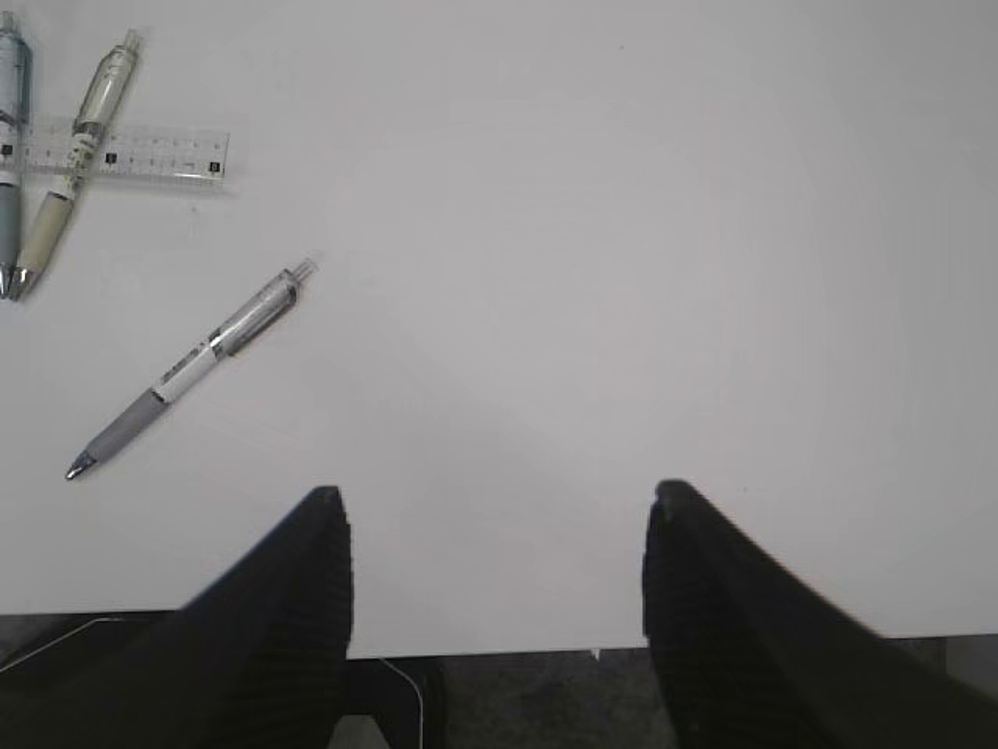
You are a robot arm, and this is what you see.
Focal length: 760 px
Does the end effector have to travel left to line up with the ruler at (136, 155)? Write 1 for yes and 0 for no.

1

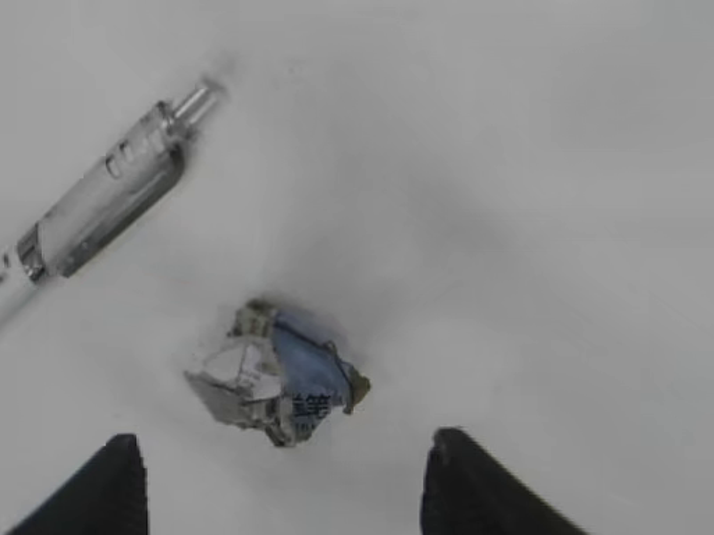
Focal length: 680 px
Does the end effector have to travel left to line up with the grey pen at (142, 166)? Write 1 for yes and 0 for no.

1

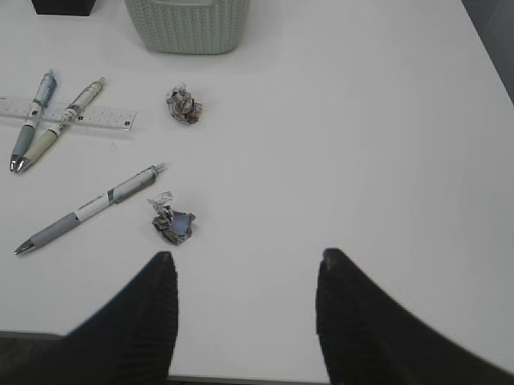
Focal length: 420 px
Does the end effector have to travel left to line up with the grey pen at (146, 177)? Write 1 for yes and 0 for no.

1

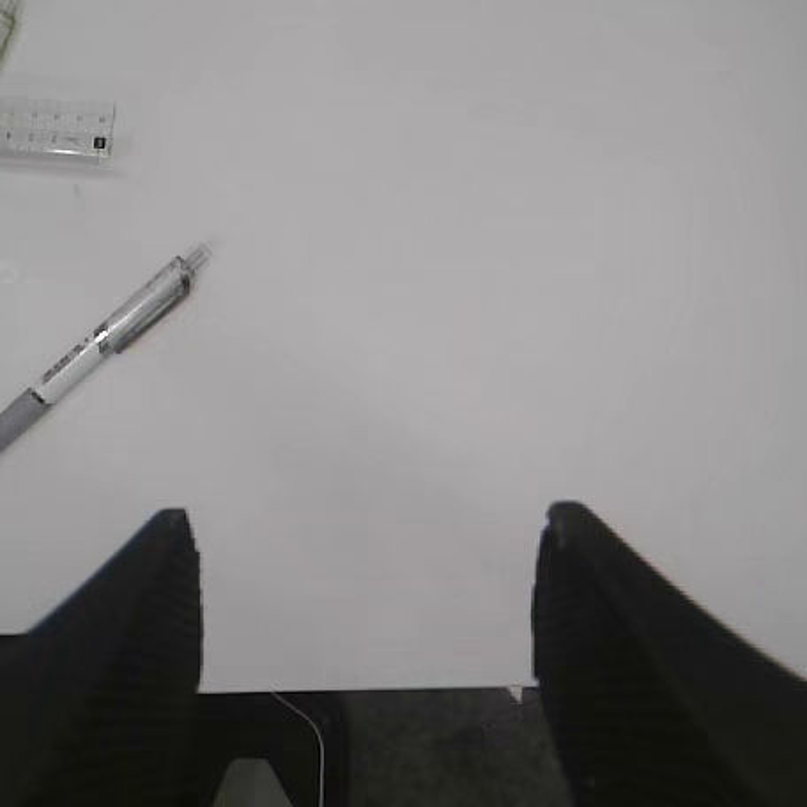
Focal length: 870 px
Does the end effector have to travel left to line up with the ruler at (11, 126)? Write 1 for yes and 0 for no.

1

